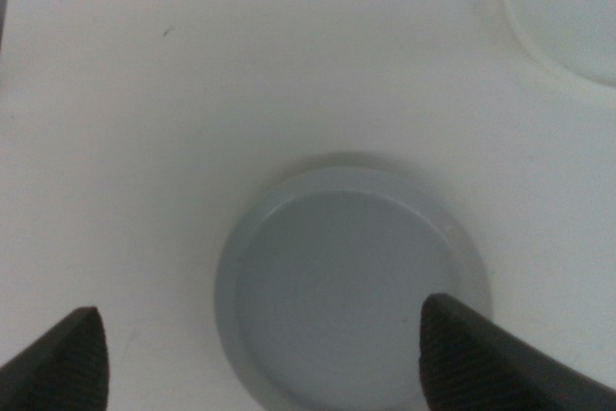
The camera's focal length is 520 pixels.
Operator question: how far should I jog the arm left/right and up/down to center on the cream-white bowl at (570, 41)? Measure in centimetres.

To center the cream-white bowl at (570, 41) on the tool axis, the gripper moves 26.1 cm right and 4.6 cm up.

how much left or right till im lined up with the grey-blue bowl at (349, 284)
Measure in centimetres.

Taken left-right from the claw, the grey-blue bowl at (349, 284) is located 6.6 cm right.

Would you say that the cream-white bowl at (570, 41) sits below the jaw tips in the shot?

No.

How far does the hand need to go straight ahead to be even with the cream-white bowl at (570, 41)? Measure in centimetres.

Measured along the approach axis, the fingertips are short of the cream-white bowl at (570, 41) by 34.7 cm.

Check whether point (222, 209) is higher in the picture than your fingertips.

Yes.

